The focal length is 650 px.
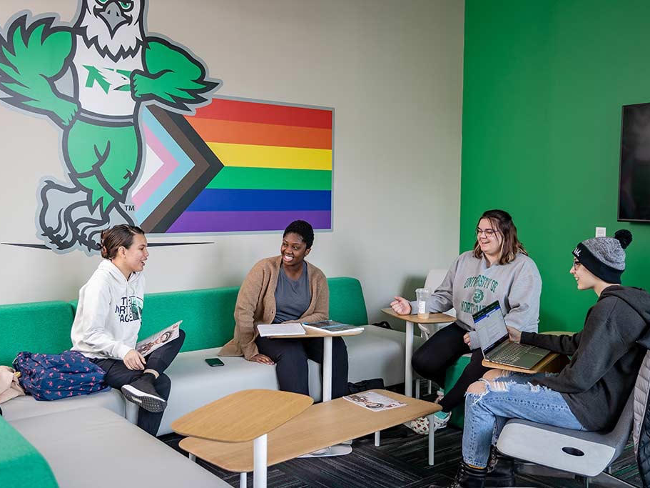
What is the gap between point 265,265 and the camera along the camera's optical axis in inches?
156

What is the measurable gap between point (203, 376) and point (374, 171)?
7.78ft

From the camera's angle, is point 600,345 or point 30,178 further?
point 30,178

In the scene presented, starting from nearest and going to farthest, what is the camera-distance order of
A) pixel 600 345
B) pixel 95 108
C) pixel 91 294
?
pixel 600 345
pixel 91 294
pixel 95 108

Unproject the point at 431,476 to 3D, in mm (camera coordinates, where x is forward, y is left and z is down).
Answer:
(3232, -525, 1145)

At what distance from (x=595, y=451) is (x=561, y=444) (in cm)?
12

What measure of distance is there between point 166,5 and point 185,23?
16 cm

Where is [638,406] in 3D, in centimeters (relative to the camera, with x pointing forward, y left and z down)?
(250, -120, 62)

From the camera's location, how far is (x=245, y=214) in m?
4.53

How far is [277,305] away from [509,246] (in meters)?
1.42

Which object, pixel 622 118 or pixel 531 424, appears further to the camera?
pixel 622 118

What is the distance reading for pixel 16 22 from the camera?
3.59m

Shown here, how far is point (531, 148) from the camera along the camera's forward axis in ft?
17.0

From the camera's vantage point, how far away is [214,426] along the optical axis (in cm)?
231

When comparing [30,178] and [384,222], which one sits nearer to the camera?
[30,178]

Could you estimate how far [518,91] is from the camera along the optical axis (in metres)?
5.25

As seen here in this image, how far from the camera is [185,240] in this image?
169 inches

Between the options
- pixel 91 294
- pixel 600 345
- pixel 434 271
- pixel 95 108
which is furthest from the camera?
pixel 434 271

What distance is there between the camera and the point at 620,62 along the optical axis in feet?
15.0

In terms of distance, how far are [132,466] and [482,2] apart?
475 cm

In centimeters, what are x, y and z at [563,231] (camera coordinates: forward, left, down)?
(496, -180, -10)

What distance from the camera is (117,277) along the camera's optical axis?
334 cm

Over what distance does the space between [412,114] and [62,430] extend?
3.82 m
